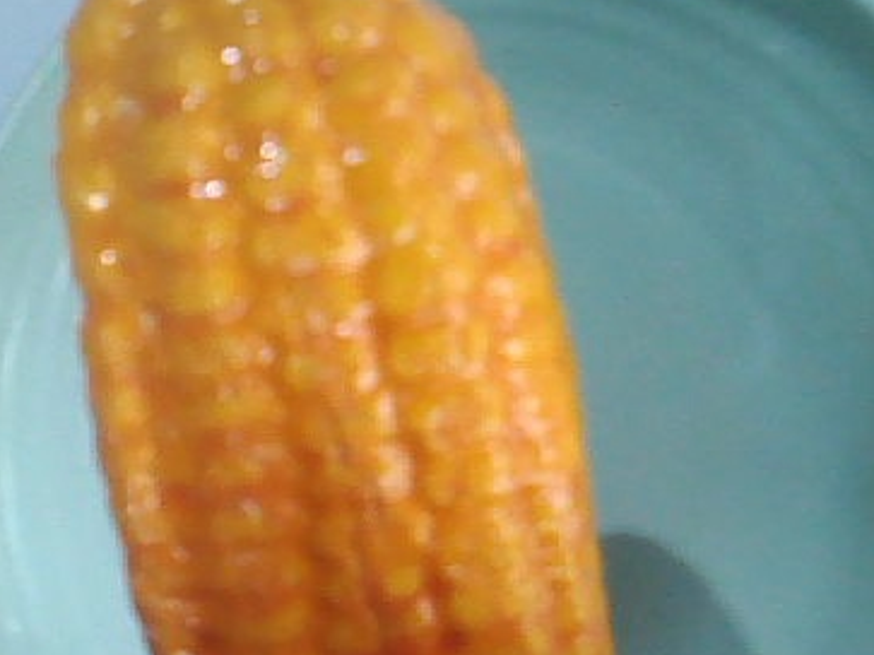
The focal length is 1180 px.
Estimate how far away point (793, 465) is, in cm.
18.9
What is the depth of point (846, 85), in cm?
17.3
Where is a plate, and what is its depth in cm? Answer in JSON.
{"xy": [853, 415], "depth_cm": 18.4}
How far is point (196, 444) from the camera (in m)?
0.084
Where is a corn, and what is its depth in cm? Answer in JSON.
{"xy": [328, 347], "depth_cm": 8.3}
